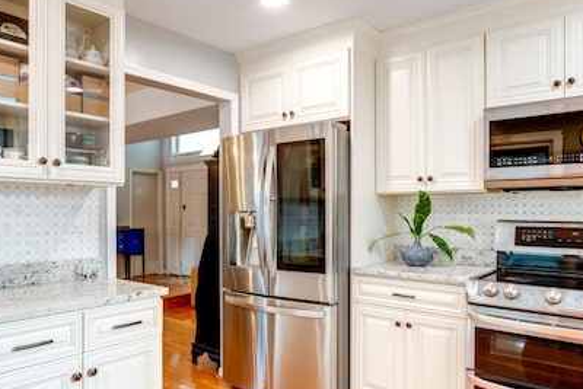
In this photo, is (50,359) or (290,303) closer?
(50,359)

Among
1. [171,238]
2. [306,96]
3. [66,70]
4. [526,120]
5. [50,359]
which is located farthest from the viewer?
[171,238]

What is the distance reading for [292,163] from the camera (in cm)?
292

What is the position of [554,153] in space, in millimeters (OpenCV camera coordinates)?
(1410, -219, 2512)

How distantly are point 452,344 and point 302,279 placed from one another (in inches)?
36.3

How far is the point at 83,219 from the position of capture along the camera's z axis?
248 cm

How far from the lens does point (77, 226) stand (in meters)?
2.45

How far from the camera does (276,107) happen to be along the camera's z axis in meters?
3.28

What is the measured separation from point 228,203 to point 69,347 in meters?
1.57

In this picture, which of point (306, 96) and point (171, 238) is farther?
point (171, 238)

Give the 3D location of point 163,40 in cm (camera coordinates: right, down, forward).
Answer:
(-85, -103, 298)

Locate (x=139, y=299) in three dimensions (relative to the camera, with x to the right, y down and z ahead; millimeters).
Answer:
(-696, 478, 2020)

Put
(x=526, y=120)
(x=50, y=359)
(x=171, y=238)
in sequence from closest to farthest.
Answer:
1. (x=50, y=359)
2. (x=526, y=120)
3. (x=171, y=238)

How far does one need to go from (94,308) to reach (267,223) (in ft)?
4.31

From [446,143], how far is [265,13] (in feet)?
4.53

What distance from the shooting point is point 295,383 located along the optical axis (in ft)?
9.37

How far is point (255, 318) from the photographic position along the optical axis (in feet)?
9.94

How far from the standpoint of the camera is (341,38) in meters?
2.97

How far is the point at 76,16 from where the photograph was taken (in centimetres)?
221

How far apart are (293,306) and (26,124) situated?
181 cm

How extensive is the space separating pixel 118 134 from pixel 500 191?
7.53ft

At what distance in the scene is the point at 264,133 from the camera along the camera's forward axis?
2.99 m

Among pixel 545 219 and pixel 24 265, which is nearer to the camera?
pixel 24 265
